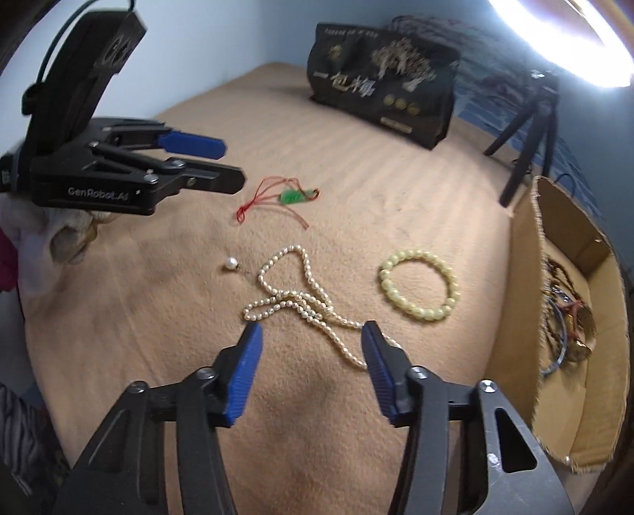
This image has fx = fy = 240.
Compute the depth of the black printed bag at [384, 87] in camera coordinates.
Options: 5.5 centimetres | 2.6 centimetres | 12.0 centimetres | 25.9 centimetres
25.9 centimetres
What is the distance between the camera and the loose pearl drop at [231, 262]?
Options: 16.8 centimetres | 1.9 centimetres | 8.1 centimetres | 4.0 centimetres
16.8 centimetres
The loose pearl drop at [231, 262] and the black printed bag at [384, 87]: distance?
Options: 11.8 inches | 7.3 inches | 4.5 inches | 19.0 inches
11.8 inches
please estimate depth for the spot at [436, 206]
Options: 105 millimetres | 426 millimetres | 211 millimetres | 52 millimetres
211 millimetres
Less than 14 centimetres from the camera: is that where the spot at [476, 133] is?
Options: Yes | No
No
